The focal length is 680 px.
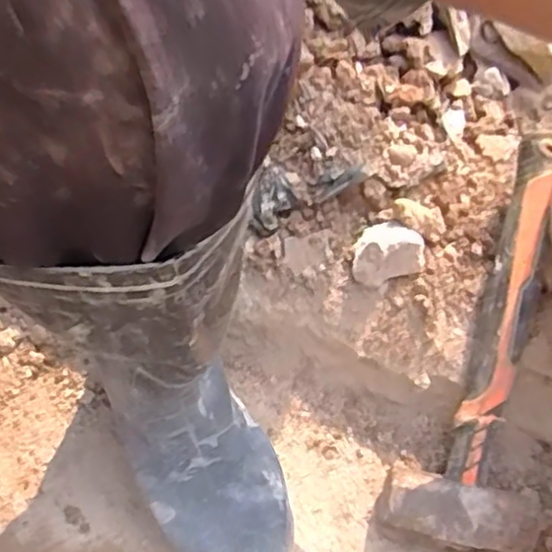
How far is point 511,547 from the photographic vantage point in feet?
1.602

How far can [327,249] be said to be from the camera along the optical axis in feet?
1.824

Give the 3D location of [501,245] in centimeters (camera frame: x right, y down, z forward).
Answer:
(16.4, -1.7, 53.0)

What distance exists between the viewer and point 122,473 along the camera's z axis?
1.747 ft

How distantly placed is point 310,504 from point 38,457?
227 mm

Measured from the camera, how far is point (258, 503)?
500mm

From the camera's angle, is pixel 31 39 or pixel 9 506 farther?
pixel 9 506

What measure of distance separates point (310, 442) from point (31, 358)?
24.9 cm

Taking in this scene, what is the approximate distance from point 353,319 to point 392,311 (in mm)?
31

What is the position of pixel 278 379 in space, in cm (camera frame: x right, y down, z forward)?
(0.1, 9.1, 58.2)

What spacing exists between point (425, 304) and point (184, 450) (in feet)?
0.703

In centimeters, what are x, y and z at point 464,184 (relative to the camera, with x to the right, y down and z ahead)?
(14.6, -6.6, 57.1)

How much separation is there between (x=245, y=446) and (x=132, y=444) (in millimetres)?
90

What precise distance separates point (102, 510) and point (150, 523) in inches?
1.58

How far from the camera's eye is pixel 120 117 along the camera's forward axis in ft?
0.558

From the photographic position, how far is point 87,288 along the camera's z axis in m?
0.251

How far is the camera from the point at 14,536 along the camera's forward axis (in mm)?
494

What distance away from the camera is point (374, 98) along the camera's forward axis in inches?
22.74

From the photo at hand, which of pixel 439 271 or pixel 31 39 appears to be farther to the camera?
pixel 439 271

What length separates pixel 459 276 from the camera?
54.6 cm
